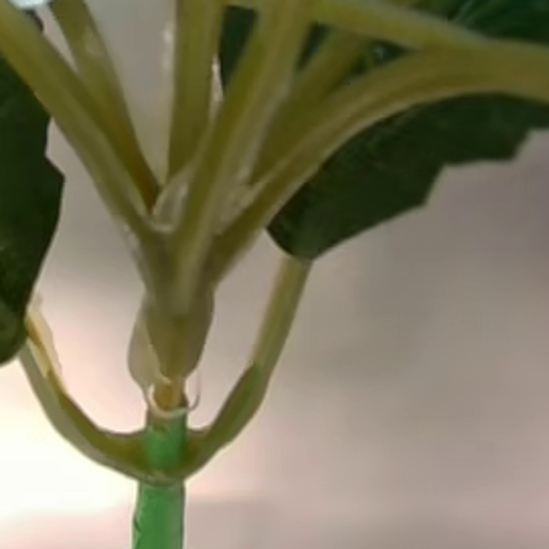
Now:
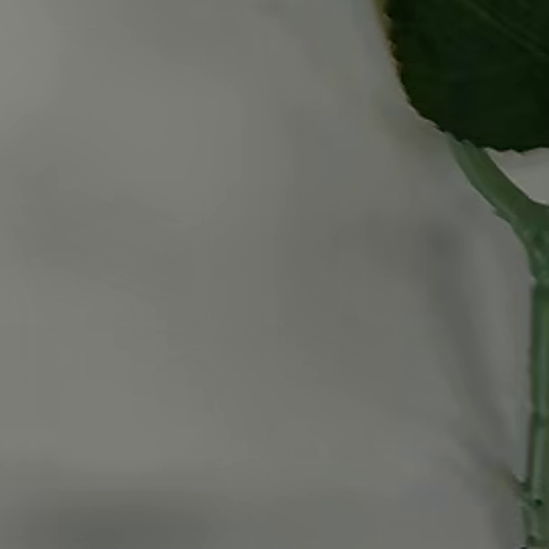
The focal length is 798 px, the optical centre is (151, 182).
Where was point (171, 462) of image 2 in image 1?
out of view
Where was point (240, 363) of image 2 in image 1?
out of view
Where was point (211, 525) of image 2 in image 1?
out of view
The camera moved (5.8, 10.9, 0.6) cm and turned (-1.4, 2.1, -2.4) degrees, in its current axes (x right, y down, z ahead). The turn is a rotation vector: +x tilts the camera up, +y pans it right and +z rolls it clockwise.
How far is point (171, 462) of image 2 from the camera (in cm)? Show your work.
Same point in image 1: out of view, so can't triangulate
Depth by eye ≈ 15.8 cm
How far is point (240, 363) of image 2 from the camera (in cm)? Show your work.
Same point in image 1: out of view, so can't triangulate
Depth by eye ≈ 15.0 cm
